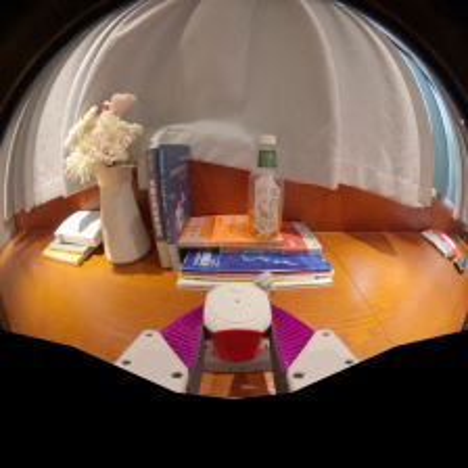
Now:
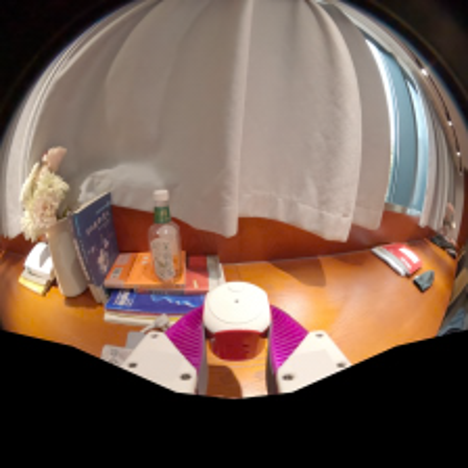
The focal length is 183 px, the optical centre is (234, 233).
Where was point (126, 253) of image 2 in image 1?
[200, 216]
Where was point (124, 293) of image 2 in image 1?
[204, 254]
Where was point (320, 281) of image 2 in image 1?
[392, 251]
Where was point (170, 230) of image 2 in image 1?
[276, 177]
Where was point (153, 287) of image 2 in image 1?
[246, 244]
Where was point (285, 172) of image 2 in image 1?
[362, 143]
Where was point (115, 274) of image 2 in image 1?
[193, 233]
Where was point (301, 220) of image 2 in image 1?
[380, 187]
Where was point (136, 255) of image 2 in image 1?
[214, 217]
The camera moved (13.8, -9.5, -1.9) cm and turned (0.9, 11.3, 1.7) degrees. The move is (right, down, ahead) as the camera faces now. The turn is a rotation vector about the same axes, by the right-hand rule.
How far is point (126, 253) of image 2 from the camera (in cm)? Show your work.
Match in image 1: (200, 216)
Lens distortion: too large to triangulate
Estimated depth ≈ 47.4 cm
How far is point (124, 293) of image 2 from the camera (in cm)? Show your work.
Match in image 1: (204, 254)
Lens distortion: too large to triangulate
Estimated depth ≈ 36.5 cm
